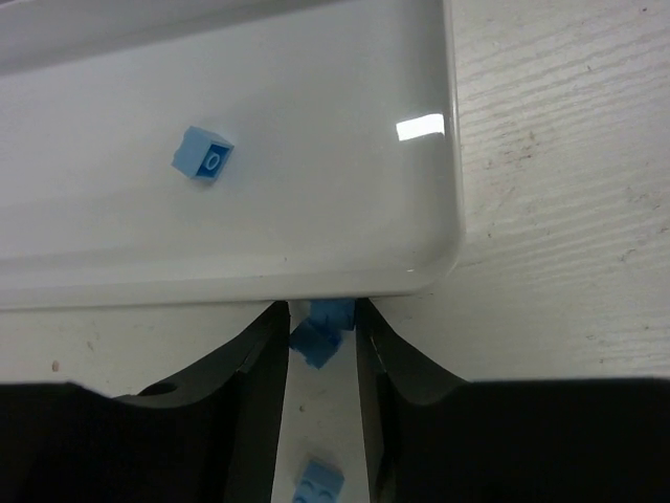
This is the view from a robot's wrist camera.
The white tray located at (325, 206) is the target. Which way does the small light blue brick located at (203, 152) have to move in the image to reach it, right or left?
Right
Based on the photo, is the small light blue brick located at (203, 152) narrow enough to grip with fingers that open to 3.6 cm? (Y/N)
Y
